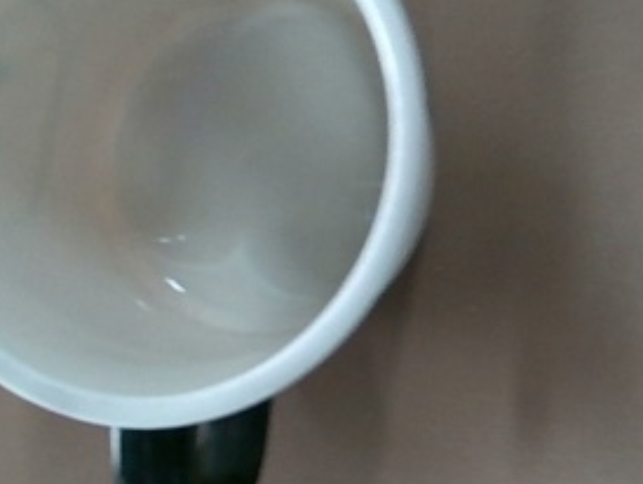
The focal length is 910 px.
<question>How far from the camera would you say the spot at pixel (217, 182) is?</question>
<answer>23.5 centimeters</answer>
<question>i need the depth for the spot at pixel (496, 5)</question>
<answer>22.1 centimeters</answer>
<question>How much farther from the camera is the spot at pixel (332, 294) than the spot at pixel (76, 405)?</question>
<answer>7.9 centimeters</answer>
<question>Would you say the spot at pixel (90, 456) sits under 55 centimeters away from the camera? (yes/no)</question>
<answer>Yes</answer>
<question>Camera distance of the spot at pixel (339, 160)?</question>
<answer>22.8 centimeters</answer>
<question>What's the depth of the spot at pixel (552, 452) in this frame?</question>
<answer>21.9 centimeters</answer>
